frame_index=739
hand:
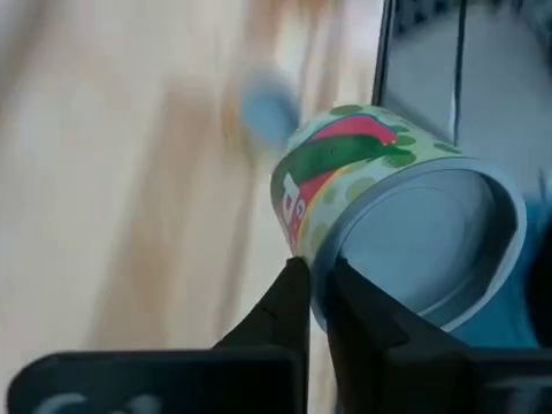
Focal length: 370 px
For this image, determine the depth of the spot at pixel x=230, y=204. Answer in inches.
Around 12.8 in.

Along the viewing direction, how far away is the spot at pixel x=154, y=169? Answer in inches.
Around 11.5 in.

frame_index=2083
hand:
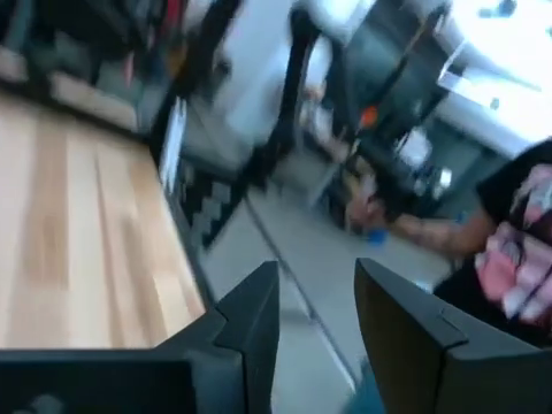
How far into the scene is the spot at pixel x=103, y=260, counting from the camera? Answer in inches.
Around 15.2 in.

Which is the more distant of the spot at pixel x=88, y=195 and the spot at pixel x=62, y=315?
The spot at pixel x=88, y=195.

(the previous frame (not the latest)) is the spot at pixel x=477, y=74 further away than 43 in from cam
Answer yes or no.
Yes.

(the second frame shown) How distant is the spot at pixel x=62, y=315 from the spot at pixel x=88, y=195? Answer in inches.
Around 7.8 in.

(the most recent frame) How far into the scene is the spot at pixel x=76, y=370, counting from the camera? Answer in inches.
Around 1.4 in.

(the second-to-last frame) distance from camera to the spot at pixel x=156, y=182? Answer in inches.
Around 11.4 in.

